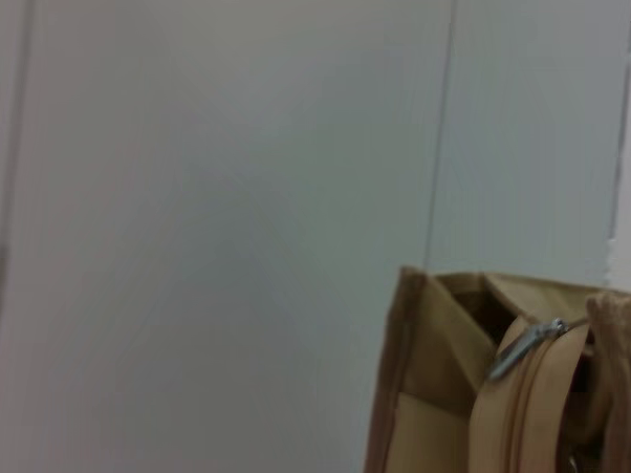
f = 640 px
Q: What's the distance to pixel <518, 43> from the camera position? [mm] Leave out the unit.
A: 718
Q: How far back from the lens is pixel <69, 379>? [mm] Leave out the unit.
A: 427
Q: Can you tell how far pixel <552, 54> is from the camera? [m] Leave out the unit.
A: 0.770
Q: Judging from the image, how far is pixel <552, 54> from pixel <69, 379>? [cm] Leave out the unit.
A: 64.3
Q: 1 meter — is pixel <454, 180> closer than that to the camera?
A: yes
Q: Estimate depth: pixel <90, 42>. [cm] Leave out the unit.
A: 41.1
